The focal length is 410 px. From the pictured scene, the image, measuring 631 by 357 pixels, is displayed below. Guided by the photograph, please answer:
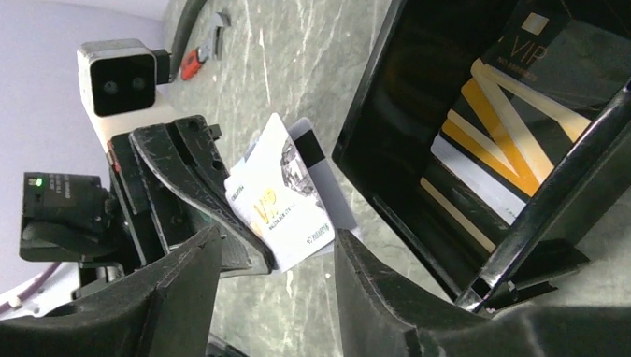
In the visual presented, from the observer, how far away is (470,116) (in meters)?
0.243

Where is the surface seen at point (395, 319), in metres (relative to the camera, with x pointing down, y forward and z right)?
(0.023, 0.067, 0.013)

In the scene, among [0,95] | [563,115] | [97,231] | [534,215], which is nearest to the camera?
[534,215]

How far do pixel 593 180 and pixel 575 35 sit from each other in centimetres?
9.1

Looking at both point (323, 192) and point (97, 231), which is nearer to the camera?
point (323, 192)

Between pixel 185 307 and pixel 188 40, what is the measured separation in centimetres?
76.1

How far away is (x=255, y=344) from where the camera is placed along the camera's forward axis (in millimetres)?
565

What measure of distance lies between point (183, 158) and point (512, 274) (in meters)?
0.193

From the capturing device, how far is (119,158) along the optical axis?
24.2 cm

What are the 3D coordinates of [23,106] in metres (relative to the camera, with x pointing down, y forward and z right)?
(-0.149, 0.793, -0.599)

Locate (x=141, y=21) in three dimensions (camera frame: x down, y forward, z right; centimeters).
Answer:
(-37.9, 95.1, -41.9)

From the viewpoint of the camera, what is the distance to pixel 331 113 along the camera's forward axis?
38.2 centimetres

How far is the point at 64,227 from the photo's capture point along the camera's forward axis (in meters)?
0.284

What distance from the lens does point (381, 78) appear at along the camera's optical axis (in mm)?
217

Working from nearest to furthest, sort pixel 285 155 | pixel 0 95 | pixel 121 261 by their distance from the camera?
1. pixel 285 155
2. pixel 121 261
3. pixel 0 95

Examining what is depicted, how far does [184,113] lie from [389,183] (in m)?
0.637

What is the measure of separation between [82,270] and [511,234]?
1.107ft

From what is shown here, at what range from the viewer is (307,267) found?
435 mm

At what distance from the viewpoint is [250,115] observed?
0.536m

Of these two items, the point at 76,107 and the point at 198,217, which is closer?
the point at 198,217

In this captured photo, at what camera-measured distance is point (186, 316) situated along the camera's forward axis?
9.9 centimetres

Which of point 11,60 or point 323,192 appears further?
point 11,60

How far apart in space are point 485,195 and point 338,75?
0.605 ft
